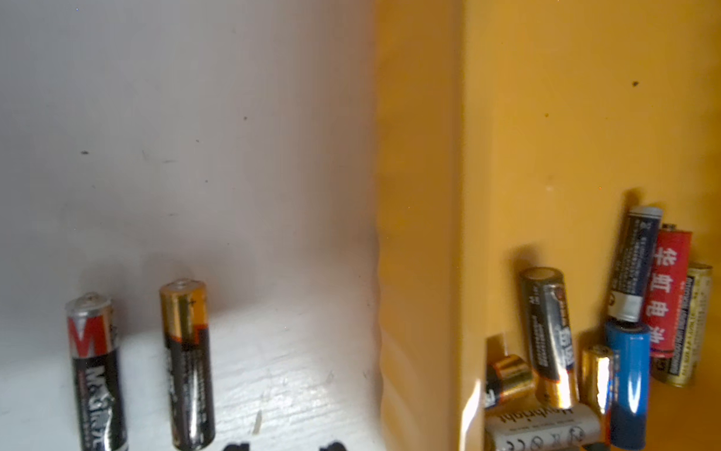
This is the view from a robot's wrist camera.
the point at (26, 55) camera distance (cm) = 9.4
the point at (605, 304) depth estimate (cm) = 18.3
the point at (472, 405) distance to camera (cm) = 8.1
the point at (473, 390) distance from viewpoint (cm) = 8.0
the point at (502, 17) distance from lens (cm) = 14.7
estimated 3D distance, the point at (2, 112) to the point at (502, 17) (cm) = 15.9
camera-to-point at (244, 158) distance (cm) = 12.1
the point at (2, 112) camera distance (cm) = 9.4
